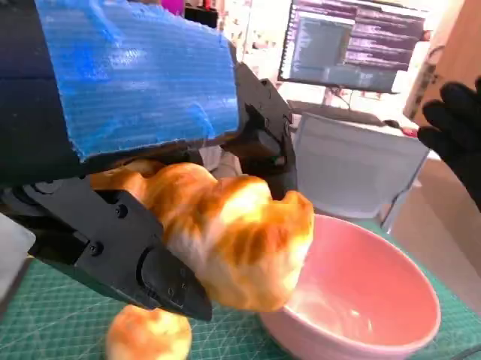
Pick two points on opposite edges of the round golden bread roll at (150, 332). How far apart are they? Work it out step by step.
Physical span: about 7.3 cm
Edges: (107, 332), (191, 332)
Span in the image = 191 - 107 = 84 px
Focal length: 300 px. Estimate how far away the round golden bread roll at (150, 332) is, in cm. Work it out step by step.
Distance = focal length * physical span / span in the image = 300 * 7.3 / 84 = 26.1 cm
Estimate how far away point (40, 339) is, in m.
0.28
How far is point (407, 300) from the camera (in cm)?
31.2
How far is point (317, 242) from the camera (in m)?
0.40
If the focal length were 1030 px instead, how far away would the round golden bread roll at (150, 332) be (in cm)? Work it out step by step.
Distance = focal length * physical span / span in the image = 1030 * 7.3 / 84 = 89.5 cm
